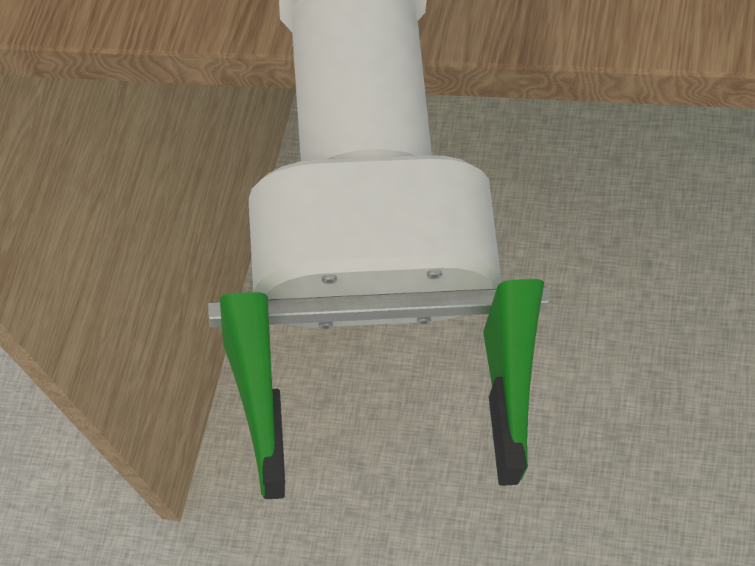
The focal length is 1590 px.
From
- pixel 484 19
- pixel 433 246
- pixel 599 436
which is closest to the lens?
pixel 433 246

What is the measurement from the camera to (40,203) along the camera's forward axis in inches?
48.96

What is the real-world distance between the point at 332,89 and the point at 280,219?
53 mm

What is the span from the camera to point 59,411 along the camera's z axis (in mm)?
1656

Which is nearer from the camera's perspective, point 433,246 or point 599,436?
point 433,246

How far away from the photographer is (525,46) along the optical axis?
0.793 meters

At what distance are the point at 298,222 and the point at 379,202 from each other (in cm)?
2.7

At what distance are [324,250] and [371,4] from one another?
0.098 metres

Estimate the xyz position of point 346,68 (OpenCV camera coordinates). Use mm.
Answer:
(-10, -73, 540)

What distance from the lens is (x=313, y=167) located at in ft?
1.705

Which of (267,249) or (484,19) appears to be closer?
(267,249)

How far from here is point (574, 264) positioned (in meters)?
1.611

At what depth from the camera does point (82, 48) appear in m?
0.856

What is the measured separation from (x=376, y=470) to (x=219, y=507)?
160 mm

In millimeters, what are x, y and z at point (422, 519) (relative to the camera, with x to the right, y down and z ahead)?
(43, 226, 1513)

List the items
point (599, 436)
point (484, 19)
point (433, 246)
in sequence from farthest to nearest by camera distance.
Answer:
point (599, 436), point (484, 19), point (433, 246)

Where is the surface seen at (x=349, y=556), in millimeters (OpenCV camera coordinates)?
(-27, 261, 1511)

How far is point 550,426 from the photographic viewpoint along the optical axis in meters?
1.531

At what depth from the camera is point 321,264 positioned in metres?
0.506

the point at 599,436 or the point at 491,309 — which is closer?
the point at 491,309

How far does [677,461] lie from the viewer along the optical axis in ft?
4.878

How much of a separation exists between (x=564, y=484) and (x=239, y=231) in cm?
43.4

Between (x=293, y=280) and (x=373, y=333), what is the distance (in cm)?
111.3
